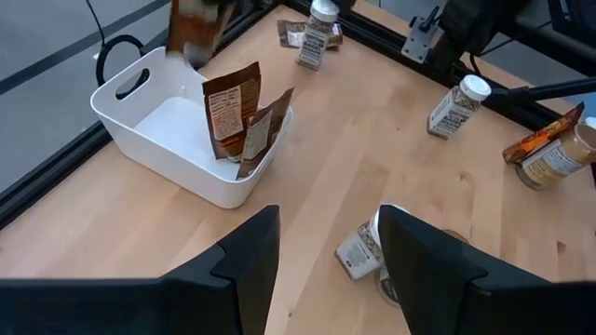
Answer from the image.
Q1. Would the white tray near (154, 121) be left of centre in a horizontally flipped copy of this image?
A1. No.

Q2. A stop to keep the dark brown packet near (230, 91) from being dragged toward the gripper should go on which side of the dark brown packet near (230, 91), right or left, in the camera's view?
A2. Right.

